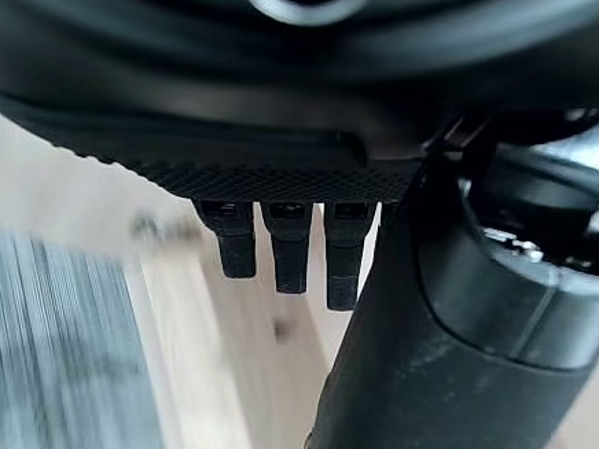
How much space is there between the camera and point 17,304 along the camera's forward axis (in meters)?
0.608

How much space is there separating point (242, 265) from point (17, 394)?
1.812 ft

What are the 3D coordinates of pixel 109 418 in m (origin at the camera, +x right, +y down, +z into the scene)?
(-0.278, 0.284, 0.604)

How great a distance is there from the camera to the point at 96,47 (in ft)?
0.163

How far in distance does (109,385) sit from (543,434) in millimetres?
686

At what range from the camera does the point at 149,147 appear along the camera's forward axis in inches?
2.56

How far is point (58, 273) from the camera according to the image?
26.06 inches

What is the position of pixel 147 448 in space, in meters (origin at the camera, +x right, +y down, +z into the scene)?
(-0.230, 0.338, 0.615)

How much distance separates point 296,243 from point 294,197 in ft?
0.239

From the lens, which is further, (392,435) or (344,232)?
(344,232)

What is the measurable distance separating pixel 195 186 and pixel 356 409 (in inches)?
2.12

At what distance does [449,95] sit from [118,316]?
2.372 feet

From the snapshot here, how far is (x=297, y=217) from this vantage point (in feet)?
0.474

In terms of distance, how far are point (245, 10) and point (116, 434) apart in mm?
694

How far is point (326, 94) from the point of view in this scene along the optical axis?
0.168 feet

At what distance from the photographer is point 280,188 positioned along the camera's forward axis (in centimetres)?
8.9

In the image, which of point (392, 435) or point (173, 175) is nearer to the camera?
point (392, 435)

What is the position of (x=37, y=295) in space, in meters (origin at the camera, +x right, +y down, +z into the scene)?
(-0.379, 0.106, 0.630)

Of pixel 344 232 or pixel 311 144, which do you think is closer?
pixel 311 144

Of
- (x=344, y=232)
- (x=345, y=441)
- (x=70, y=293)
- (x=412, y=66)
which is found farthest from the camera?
(x=70, y=293)

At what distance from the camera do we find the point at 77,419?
580 mm

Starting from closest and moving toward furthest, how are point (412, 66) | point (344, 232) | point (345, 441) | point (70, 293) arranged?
point (412, 66)
point (345, 441)
point (344, 232)
point (70, 293)

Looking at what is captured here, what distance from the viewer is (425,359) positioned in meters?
0.056
